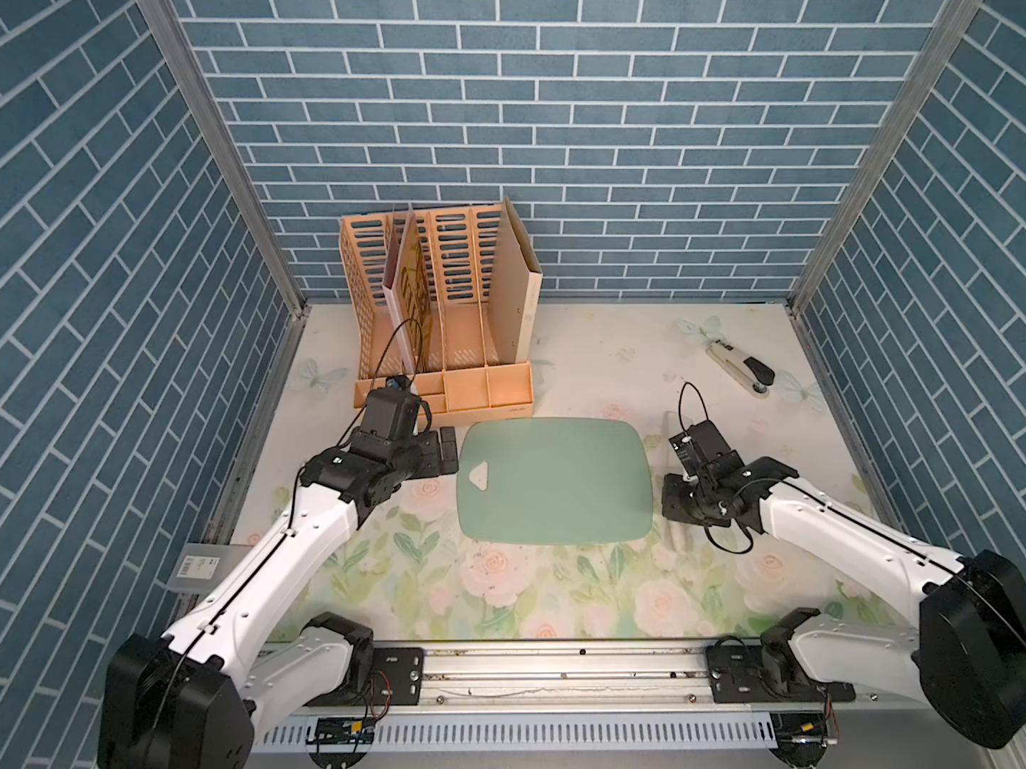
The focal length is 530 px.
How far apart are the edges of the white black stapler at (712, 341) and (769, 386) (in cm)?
14.7
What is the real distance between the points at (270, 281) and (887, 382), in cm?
127.1
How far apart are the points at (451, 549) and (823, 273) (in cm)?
98.3
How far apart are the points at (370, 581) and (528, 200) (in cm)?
74.7
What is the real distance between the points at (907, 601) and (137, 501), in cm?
93.6
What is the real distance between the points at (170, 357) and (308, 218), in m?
0.398
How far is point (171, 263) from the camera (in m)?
0.834
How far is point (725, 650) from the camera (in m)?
0.768
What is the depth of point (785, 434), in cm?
103.1
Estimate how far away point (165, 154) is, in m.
0.823
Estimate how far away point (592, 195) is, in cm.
105.1
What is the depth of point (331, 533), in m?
0.521
